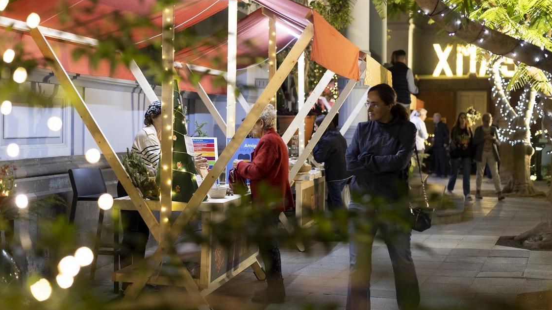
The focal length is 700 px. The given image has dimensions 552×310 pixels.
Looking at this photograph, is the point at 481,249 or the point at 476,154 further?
the point at 476,154

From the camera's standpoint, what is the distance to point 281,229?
1140 millimetres

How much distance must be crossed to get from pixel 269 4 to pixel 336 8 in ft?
24.7

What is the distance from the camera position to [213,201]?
5.47m

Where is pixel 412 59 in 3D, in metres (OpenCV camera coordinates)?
(5.52, -3.88, 28.35)

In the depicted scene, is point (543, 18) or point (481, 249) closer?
point (543, 18)

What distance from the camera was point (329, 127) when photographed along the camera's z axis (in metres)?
10.1

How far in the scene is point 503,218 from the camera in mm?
12335

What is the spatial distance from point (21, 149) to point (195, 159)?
2.03 metres

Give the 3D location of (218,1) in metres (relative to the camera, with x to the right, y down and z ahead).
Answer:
(-0.54, -1.45, 6.59)

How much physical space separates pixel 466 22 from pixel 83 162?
14.7 feet

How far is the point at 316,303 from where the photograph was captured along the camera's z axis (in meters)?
0.89

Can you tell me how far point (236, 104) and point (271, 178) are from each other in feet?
16.1

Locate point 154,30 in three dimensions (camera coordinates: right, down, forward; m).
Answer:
(-0.21, -0.21, 1.18)

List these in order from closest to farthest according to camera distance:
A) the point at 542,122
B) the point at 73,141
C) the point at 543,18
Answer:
the point at 543,18, the point at 73,141, the point at 542,122

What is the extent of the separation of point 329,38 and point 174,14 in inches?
54.9

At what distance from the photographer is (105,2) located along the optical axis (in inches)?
139

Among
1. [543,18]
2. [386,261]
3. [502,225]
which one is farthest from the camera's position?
[502,225]

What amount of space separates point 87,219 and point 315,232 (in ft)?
22.0

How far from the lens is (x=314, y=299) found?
3.02ft

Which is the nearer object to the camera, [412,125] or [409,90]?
[412,125]

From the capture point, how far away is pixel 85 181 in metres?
6.79

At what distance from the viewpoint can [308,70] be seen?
13.0 meters
